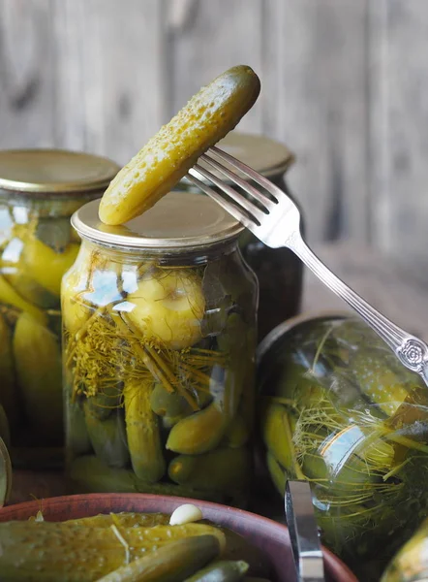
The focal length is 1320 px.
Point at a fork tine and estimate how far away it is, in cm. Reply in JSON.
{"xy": [240, 182], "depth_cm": 67.9}
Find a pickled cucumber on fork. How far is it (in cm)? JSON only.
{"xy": [179, 145], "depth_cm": 65.0}
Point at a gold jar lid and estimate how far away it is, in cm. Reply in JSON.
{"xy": [163, 223], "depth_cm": 67.0}
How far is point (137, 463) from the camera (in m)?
0.675
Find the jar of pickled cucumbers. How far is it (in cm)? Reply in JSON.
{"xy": [161, 352], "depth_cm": 65.2}
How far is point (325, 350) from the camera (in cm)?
70.2
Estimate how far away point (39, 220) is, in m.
0.729
